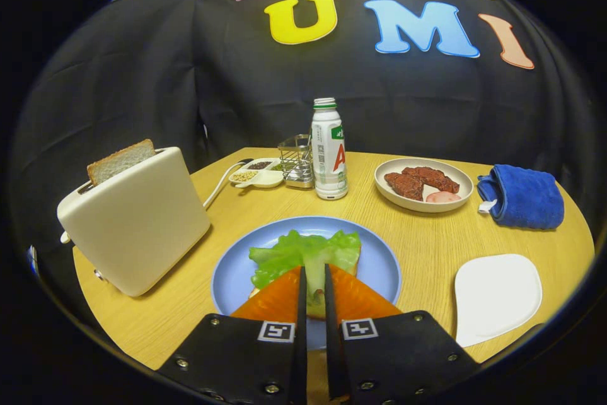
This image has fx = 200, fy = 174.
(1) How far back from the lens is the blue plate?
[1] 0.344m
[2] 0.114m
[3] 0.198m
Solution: 3
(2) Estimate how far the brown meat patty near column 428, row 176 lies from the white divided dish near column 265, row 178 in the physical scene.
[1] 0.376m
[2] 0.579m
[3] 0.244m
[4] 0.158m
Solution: 1
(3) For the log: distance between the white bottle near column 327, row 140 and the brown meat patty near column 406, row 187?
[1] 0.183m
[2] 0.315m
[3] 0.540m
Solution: 1
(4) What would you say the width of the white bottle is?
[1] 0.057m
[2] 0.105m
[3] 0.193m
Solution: 1
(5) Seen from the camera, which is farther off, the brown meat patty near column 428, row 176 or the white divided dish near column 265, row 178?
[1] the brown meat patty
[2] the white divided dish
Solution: 2
